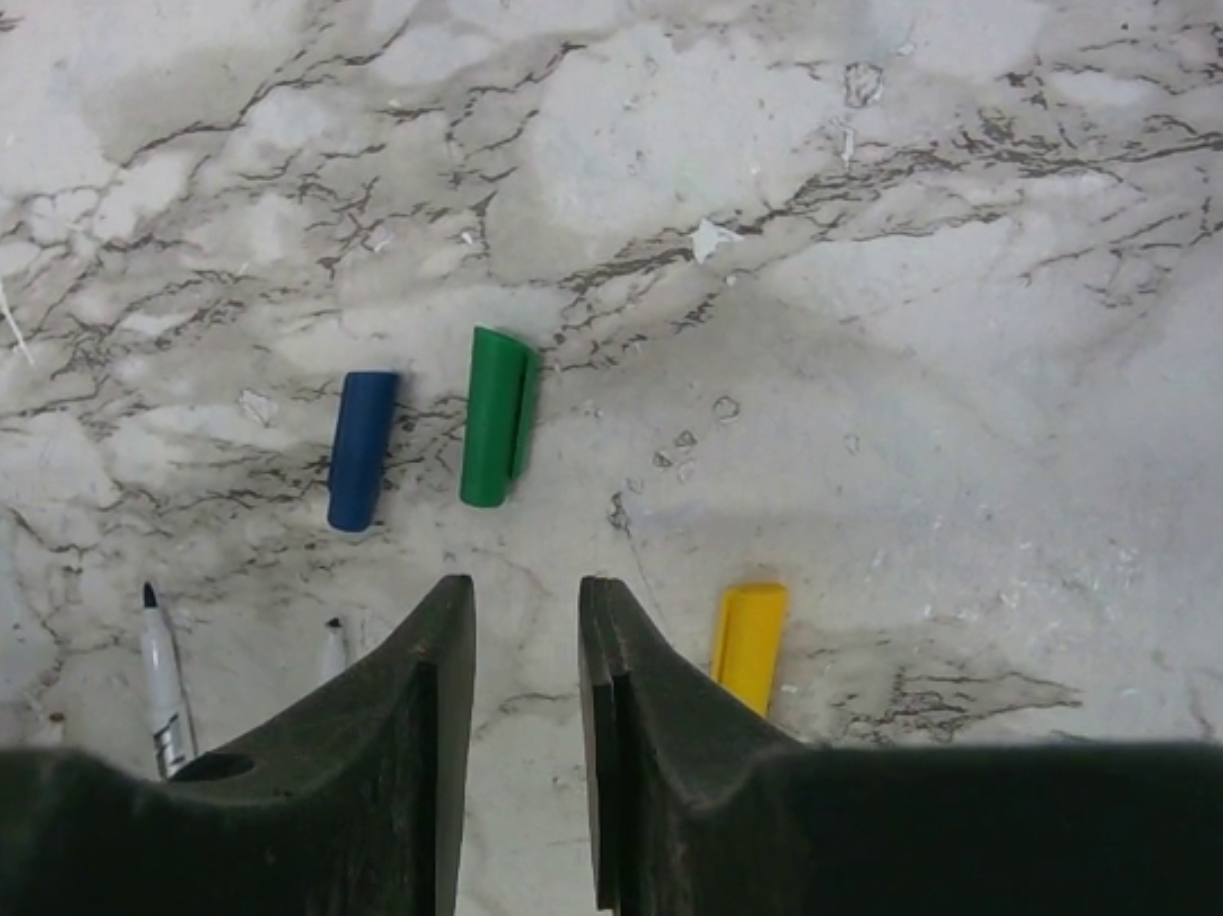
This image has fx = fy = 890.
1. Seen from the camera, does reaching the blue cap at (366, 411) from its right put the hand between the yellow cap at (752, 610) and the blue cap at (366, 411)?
yes
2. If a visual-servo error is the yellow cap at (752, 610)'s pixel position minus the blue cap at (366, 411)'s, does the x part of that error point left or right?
right
